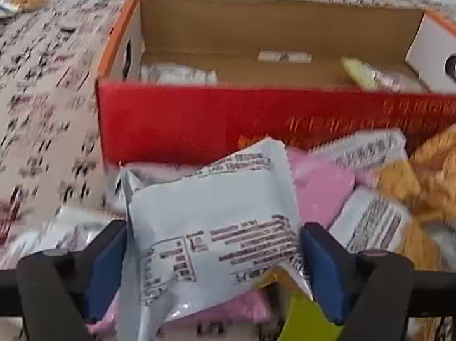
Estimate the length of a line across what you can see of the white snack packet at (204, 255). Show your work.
Actual size ≈ 3.9 cm
Edge pixels: (180, 179), (220, 302)
Size in pixels = √((220 - 180)² + (302 - 179)²) = 129 px
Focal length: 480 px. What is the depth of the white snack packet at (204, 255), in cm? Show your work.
Distance = focal length × actual size / size in pixels = 480 × 3.9 / 129 = 14.5 cm
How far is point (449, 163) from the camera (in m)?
0.27
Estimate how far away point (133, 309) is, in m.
0.13
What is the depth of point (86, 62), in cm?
47.7
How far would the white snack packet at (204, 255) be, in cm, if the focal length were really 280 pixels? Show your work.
Distance = focal length × actual size / size in pixels = 280 × 3.9 / 129 = 8.5 cm
